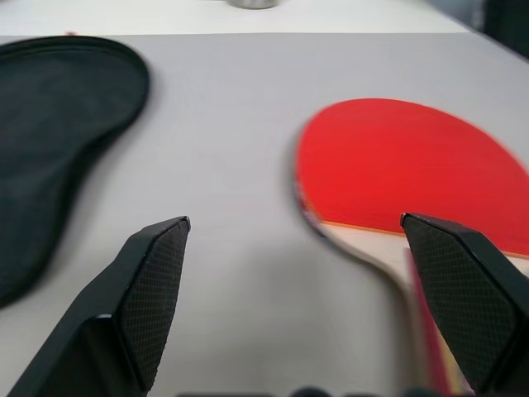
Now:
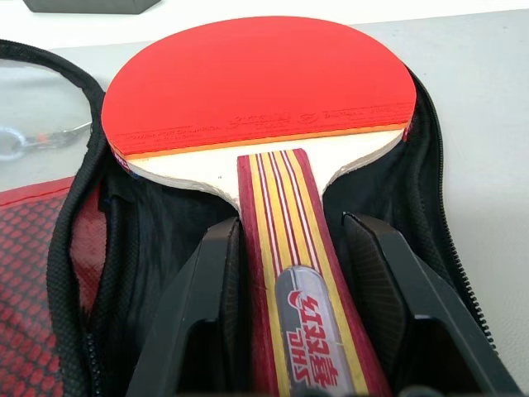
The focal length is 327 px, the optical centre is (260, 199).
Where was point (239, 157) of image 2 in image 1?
moved
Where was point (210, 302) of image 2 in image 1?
on the gripper
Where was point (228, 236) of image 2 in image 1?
on the gripper
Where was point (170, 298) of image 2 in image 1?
on the gripper
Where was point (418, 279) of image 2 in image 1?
on the gripper
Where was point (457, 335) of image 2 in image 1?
on the gripper
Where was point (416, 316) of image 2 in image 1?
on the gripper
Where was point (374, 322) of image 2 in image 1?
on the gripper
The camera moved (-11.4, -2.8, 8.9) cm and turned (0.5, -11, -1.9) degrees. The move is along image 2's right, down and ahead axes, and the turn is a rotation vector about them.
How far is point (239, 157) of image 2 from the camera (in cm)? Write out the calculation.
In image 1: it moved, so can't triangulate
Depth ~ 11.5 cm
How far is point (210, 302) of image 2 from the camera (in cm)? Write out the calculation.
In image 1: it moves with the camera, so can't triangulate
Depth ~ 6.1 cm
